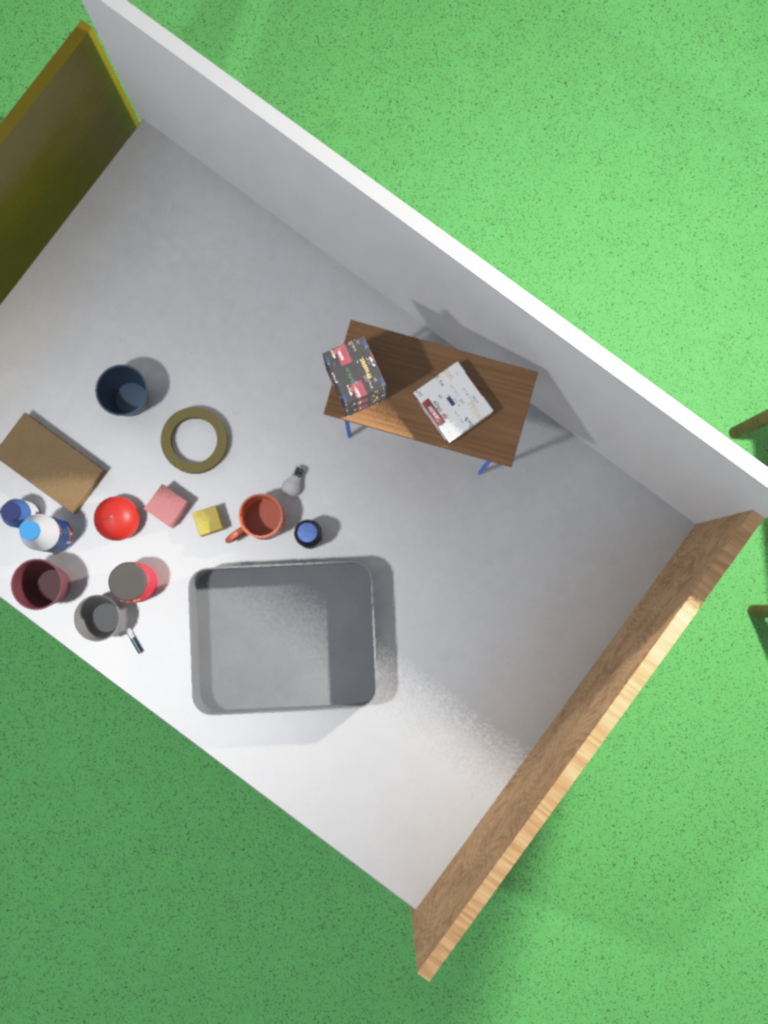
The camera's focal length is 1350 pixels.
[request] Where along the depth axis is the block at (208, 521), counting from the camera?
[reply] 218 cm
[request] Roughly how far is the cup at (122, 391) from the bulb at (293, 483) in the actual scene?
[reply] 33 cm
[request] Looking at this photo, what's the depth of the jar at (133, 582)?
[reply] 211 cm
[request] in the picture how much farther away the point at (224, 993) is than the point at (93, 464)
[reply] 60 cm
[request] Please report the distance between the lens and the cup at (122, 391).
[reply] 223 cm
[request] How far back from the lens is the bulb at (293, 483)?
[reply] 219 cm
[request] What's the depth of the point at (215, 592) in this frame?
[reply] 221 cm
